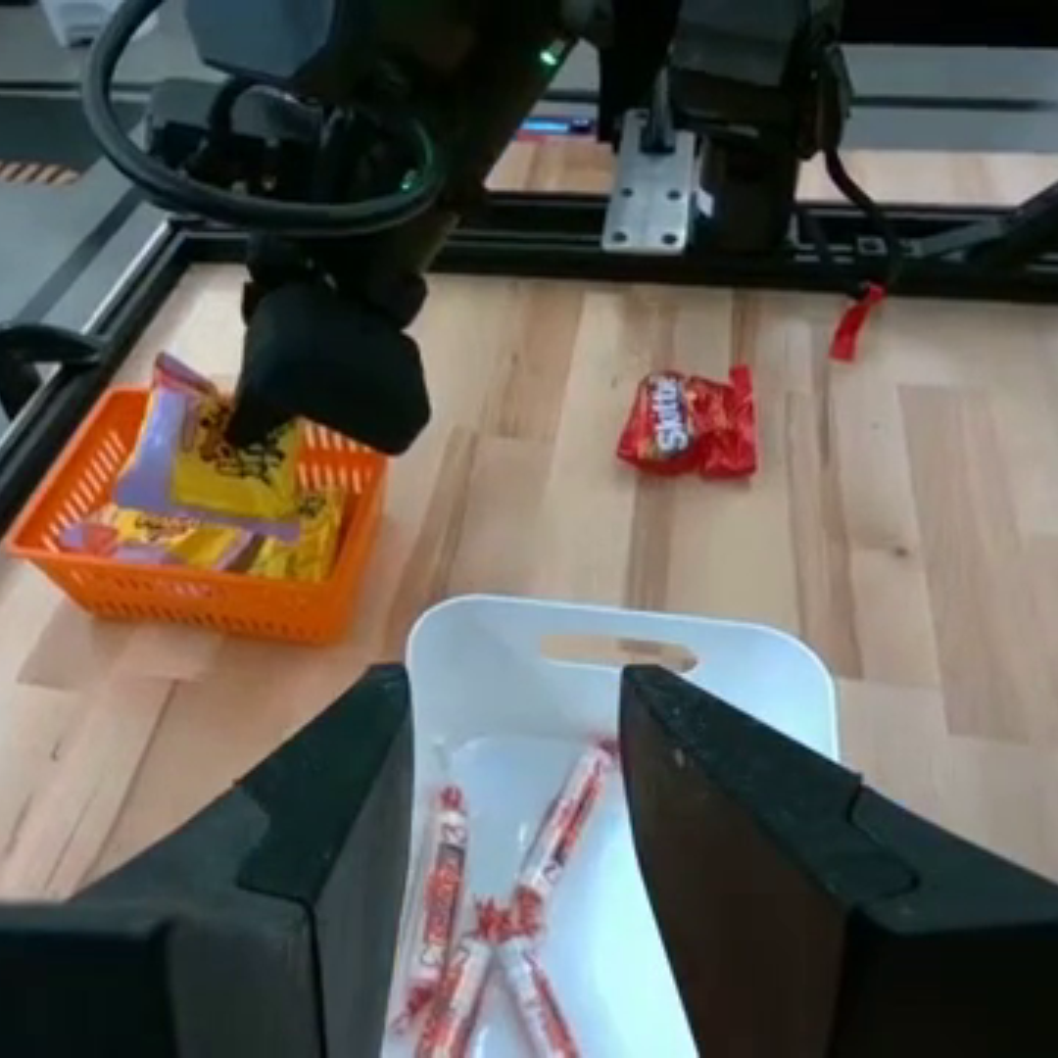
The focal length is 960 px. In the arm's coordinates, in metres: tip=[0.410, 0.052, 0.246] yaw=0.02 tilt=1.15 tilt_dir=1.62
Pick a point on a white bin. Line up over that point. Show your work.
White bin: pixel (518, 706)
Where the gripper would land: below the image
Offset right in the image ~ 0.006 m
Offset up in the image ~ 0.153 m
Image right, in the arm's axes = (cos(yaw), sin(yaw)) = (cos(0.02), sin(0.02)) = (1.000, 0.020)
Image up, in the arm's axes = (-sin(yaw), cos(yaw)) = (-0.020, 1.000)
Move = offset right * image right + offset up * image up = 0.006 * (1.000, 0.020) + 0.153 * (-0.020, 1.000) = (0.003, 0.153) m
Target = tip + move = (0.410, 0.052) + (0.003, 0.153) = (0.413, 0.205) m
Distance to move = sqrt(0.003**2 + 0.153**2) = 0.153 m
Lined up before the move (within 0.02 m)? 0.153 >= 0.02, so no
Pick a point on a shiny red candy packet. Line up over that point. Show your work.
Shiny red candy packet: pixel (689, 430)
Where the gripper would land: below the image
Offset right in the image ~ 0.101 m
Offset up in the image ~ 0.310 m
Image right, in the arm's axes = (cos(yaw), sin(yaw)) = (cos(0.02), sin(0.02)) = (1.000, 0.020)
Image up, in the arm's axes = (-sin(yaw), cos(yaw)) = (-0.020, 1.000)
Move = offset right * image right + offset up * image up = 0.101 * (1.000, 0.020) + 0.310 * (-0.020, 1.000) = (0.095, 0.312) m
Target = tip + move = (0.410, 0.052) + (0.095, 0.312) = (0.505, 0.364) m
Distance to move = sqrt(0.095**2 + 0.312**2) = 0.326 m
Lined up before the move (within 0.02 m)? 0.326 >= 0.02, so no
